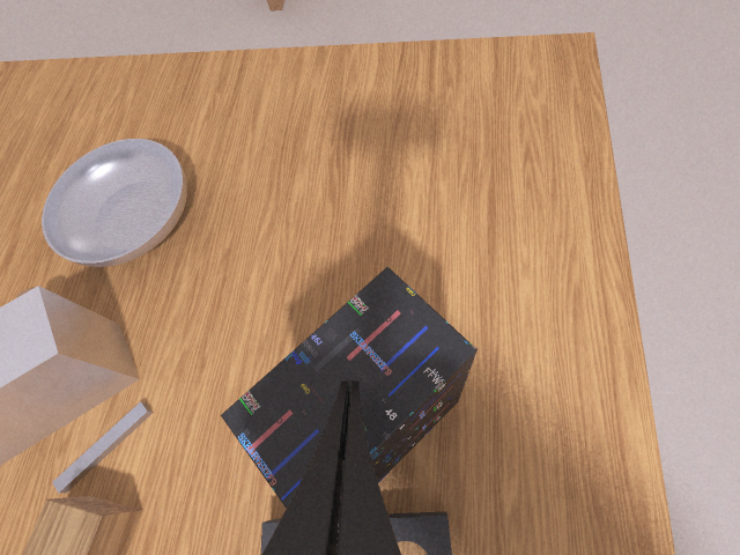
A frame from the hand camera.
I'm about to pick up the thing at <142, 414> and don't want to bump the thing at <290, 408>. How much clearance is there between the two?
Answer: 14.0 centimetres
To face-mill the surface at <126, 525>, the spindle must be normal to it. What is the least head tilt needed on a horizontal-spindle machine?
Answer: 0 degrees
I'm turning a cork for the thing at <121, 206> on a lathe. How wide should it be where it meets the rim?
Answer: 13.9 centimetres
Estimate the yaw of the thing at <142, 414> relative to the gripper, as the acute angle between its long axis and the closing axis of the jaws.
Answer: 45 degrees
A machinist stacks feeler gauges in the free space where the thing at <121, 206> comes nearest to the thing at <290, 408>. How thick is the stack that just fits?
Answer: 22.7 centimetres
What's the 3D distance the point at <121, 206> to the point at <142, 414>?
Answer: 22.5 centimetres
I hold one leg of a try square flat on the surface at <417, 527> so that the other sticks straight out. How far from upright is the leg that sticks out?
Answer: 0 degrees
